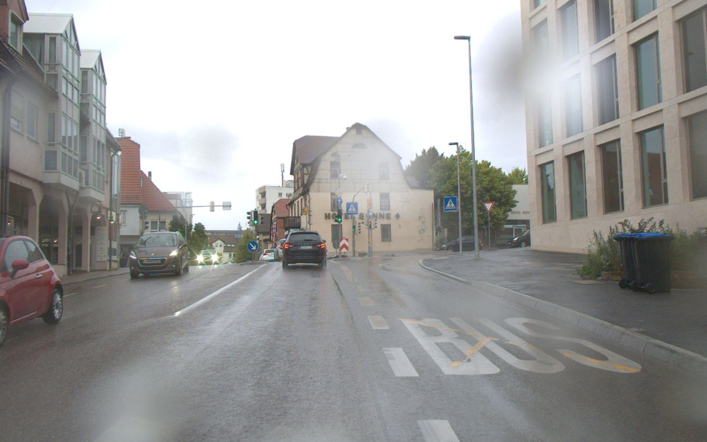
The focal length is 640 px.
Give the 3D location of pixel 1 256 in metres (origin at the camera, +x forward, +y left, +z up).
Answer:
(9.62, 5.28, -0.51)

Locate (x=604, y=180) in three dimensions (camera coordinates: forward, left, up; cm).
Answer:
(3063, -1197, 185)

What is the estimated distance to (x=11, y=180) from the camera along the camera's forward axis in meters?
20.9

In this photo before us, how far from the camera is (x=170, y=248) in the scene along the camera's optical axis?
23935 mm

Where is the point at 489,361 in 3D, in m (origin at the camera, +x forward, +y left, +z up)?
(7.28, -1.55, -1.52)

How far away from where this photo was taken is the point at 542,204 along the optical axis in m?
35.9

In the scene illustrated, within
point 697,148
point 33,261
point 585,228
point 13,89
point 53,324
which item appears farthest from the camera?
point 585,228

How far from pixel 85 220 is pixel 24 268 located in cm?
2190

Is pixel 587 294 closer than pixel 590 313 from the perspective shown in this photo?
No

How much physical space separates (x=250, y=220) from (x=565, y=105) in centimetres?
1919

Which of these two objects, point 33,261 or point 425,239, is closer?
point 33,261

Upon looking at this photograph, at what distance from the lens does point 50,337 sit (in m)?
9.38

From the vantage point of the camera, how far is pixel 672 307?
398 inches

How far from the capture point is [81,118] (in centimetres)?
2627

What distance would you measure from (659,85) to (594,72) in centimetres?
444

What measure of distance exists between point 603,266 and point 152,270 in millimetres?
15404

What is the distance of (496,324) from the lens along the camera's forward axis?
9847 millimetres

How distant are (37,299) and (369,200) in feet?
149

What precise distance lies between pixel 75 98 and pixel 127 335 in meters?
19.2

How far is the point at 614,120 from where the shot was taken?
29208 mm

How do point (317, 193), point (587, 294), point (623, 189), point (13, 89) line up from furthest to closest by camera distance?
1. point (317, 193)
2. point (623, 189)
3. point (13, 89)
4. point (587, 294)

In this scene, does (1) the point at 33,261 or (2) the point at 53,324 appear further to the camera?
(2) the point at 53,324

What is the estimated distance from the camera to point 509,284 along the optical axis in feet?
48.5
